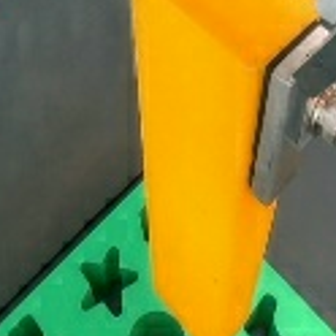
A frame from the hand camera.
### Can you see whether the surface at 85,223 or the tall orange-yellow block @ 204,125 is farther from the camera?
The surface at 85,223.

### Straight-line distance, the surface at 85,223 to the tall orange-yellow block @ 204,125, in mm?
About 367 millimetres apart.

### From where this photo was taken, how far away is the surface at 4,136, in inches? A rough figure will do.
It's about 17 inches away.

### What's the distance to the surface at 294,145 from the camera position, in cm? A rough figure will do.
The camera is 13 centimetres from the surface at 294,145.

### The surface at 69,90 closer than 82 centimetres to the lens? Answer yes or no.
Yes.

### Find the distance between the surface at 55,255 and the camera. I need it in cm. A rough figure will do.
48 centimetres or so.

